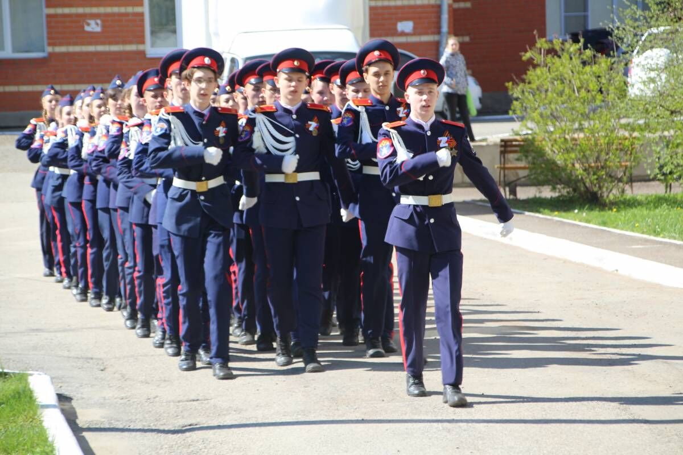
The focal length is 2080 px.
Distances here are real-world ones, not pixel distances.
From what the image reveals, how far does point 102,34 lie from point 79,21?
0.59 meters

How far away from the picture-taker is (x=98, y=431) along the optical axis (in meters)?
11.0

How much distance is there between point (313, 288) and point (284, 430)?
3.02m

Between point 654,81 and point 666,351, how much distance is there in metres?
11.3

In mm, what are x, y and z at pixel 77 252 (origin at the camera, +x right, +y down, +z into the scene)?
(-2490, 234, 19651)

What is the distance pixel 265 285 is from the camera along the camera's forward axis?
48.2 ft

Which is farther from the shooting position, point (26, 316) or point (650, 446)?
point (26, 316)

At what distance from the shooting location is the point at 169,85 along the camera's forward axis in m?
14.6

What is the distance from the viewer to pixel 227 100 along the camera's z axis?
54.3ft

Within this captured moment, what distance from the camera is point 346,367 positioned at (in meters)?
13.8

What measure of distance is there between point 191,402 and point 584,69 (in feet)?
53.1

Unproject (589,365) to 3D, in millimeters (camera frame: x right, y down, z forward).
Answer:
(1597, 893, 13411)

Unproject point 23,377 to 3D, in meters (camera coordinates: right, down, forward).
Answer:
(-1.87, 0.89, 12.26)

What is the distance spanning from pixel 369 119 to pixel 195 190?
132 cm

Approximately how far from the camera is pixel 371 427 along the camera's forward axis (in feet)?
35.8

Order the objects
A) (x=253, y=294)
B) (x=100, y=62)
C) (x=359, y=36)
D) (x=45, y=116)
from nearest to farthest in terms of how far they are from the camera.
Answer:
(x=253, y=294)
(x=45, y=116)
(x=359, y=36)
(x=100, y=62)

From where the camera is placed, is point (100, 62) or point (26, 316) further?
point (100, 62)

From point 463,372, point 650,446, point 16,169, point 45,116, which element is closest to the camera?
point 650,446

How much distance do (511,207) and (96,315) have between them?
11.5 m

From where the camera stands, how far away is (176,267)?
14.5 meters

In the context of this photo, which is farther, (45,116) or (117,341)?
(45,116)

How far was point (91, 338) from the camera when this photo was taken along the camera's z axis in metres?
16.1

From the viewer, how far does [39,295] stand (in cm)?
1992
